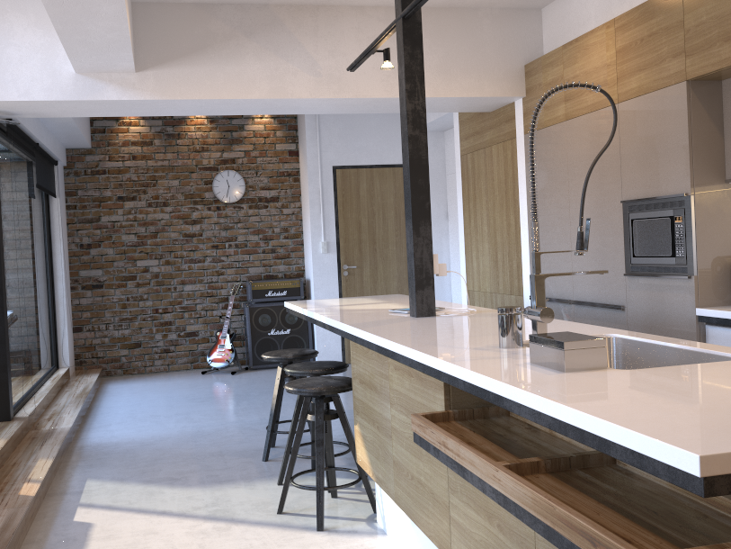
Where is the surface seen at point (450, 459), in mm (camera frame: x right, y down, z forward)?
(221, 479, 2080)

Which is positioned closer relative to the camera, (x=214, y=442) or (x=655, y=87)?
(x=655, y=87)

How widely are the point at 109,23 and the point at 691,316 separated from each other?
3.25 meters

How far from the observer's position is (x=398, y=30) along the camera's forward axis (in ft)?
12.4

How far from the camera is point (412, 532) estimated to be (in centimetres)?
311

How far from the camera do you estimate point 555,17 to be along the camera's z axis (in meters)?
5.48

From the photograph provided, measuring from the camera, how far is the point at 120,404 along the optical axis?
6.82 m

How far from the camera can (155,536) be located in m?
3.57

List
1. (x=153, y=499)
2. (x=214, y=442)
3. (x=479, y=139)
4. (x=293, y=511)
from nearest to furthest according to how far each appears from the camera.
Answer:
(x=293, y=511), (x=153, y=499), (x=214, y=442), (x=479, y=139)

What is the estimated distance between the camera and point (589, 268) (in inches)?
195

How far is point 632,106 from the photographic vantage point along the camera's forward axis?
14.5 ft

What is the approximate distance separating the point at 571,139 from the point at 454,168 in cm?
352

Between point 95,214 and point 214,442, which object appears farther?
point 95,214

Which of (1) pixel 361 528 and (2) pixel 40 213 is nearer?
(1) pixel 361 528

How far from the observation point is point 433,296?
12.5 ft

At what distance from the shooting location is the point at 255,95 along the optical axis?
5170mm

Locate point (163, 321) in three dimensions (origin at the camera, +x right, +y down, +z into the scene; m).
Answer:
(-2.18, 0.51, 8.55)

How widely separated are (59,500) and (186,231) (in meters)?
4.73

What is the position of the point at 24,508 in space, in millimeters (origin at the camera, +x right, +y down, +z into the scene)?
(-1607, 1105, 3728)

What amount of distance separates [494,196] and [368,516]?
10.6 ft

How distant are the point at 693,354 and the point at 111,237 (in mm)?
7045

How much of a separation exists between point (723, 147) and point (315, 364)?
236 centimetres

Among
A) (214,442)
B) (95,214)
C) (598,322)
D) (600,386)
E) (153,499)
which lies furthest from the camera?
(95,214)
